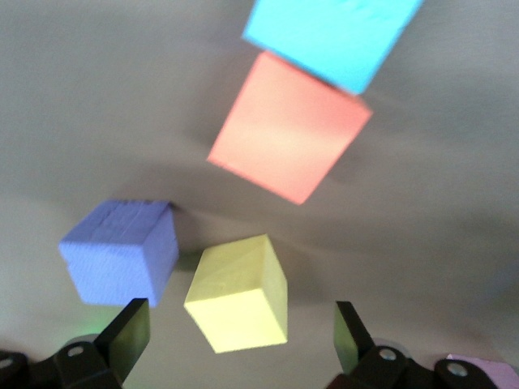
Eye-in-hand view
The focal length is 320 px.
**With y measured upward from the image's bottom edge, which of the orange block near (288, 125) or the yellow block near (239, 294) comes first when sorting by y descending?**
The orange block

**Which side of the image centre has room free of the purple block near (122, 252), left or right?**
Right

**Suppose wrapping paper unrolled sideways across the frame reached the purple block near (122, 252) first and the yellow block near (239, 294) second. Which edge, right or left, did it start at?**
Left

